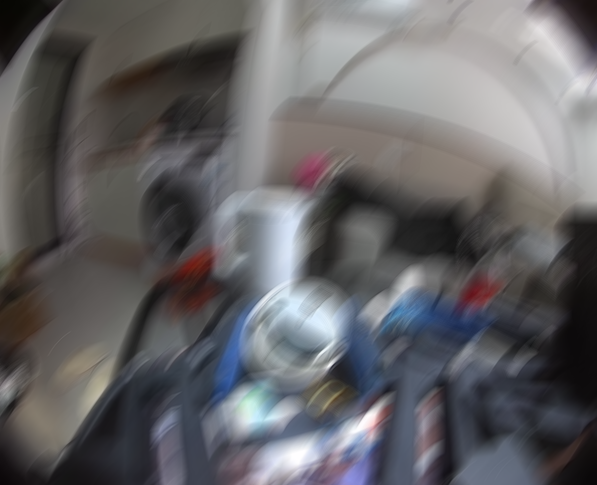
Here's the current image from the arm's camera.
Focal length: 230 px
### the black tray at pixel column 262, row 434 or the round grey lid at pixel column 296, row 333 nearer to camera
Pretty sure it's the round grey lid.

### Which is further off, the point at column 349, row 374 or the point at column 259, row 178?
I think the point at column 259, row 178.

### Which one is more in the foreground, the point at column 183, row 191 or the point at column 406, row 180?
The nearer one is the point at column 183, row 191.

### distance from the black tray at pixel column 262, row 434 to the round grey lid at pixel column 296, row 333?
~15.1 cm

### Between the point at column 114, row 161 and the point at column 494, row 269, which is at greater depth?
That would be the point at column 114, row 161.

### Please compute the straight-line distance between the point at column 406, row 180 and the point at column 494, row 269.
Around 147.1 cm.

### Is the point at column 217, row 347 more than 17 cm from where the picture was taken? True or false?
false

